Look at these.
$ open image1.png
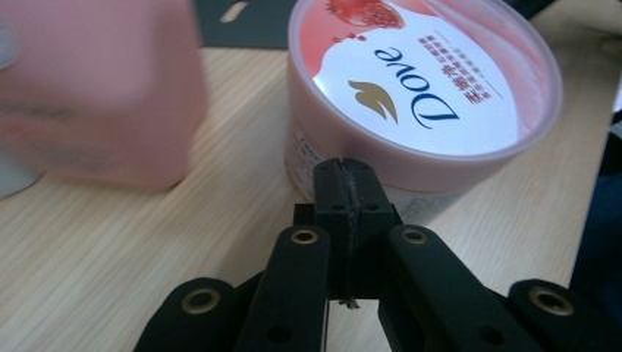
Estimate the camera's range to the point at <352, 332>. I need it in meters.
Approx. 0.131 m
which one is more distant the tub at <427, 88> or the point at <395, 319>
The tub at <427, 88>
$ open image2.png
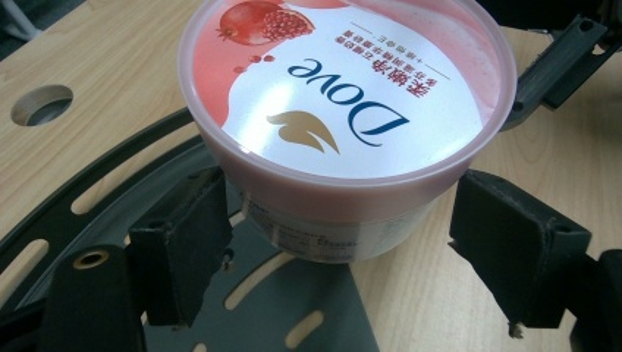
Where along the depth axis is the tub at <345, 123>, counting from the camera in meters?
Approx. 0.072 m
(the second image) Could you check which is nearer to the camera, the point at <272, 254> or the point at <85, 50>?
The point at <272, 254>
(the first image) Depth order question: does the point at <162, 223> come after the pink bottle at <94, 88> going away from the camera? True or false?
True
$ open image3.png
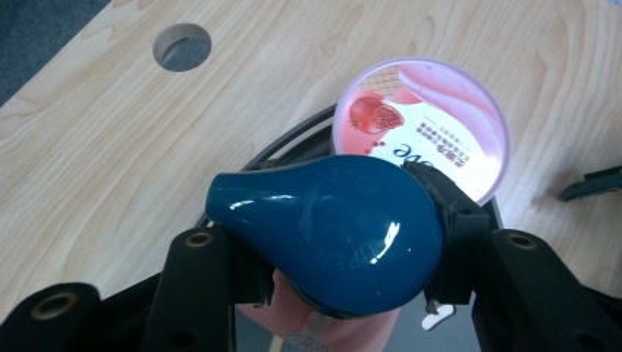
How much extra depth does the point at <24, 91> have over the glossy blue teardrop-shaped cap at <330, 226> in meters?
Approx. 0.185 m
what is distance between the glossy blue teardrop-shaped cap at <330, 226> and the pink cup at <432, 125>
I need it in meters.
Approx. 0.122 m
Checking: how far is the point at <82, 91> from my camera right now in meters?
Approx. 0.259 m
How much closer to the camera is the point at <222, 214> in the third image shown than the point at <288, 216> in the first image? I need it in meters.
0.070 m
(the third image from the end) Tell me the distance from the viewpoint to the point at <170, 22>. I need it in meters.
Approx. 0.111 m
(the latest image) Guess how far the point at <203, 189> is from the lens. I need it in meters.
Approx. 0.236 m
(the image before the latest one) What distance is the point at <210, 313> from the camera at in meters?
Approx. 0.180 m
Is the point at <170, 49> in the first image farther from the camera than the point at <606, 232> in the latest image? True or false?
False
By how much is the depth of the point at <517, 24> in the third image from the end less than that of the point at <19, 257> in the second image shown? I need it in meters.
0.078 m
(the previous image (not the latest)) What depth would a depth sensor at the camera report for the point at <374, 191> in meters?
Approx. 0.067 m
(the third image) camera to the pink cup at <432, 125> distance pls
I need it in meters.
Approx. 0.172 m
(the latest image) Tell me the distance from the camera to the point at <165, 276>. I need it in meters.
Approx. 0.062 m
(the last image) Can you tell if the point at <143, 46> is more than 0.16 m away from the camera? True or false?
True
